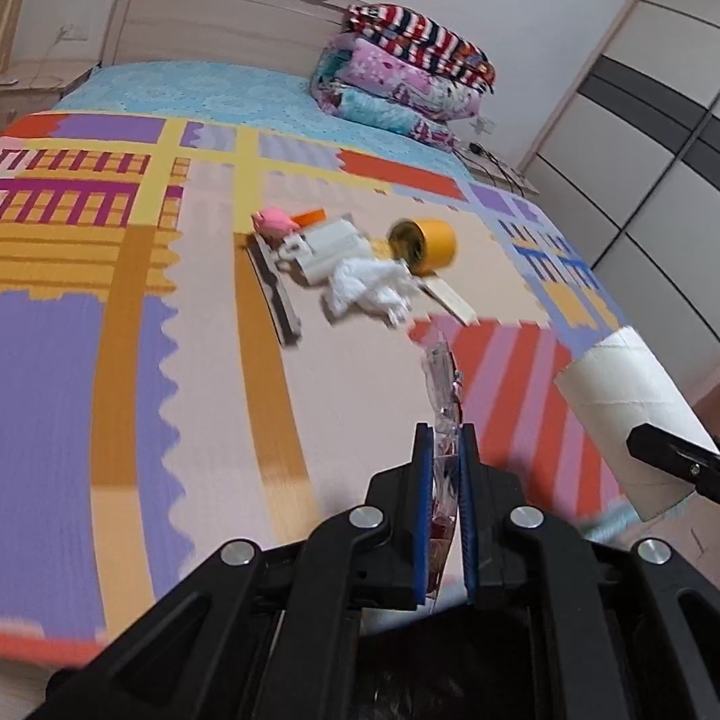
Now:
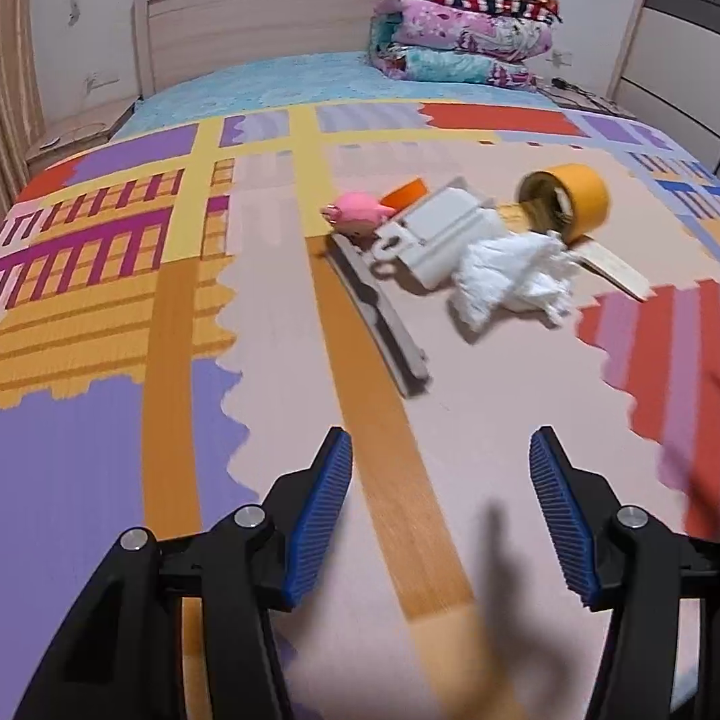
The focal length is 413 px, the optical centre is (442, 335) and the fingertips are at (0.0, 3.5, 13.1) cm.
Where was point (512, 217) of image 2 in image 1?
[380, 248]
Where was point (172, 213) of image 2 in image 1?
[139, 189]
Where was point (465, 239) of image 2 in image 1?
[342, 255]
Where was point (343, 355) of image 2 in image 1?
[247, 313]
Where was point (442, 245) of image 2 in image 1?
[326, 257]
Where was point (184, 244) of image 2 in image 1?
[146, 214]
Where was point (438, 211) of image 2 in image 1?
[329, 233]
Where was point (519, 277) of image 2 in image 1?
[372, 286]
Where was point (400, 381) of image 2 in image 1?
[281, 336]
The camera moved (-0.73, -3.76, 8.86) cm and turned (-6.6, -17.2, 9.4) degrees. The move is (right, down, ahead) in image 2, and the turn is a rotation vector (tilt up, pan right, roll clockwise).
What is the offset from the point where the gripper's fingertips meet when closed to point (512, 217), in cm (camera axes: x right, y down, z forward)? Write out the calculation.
Match in image 1: (380, 248)
Lens distortion: too large to triangulate
Depth by eye ≈ 24.1 cm
Right of the camera ≈ 4.2 cm
Down from the camera ≈ -7.2 cm
From the fingertips = (right, down, depth) − fingertips = (4.2, -7.2, 24.1) − (0.0, 3.5, 13.1) = (4.2, -10.7, 11.0) cm
Would closing now pinch that exact spot? no
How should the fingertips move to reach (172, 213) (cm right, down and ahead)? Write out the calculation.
Match in image 1: (139, 189)
Lens distortion: too large to triangulate
Depth by eye ≈ 22.2 cm
Right of the camera ≈ -17.8 cm
Down from the camera ≈ -8.0 cm
From the fingertips = (right, down, depth) − fingertips = (-17.8, -8.0, 22.2) − (0.0, 3.5, 13.1) = (-17.8, -11.5, 9.1) cm
Would closing now pinch that exact spot? no
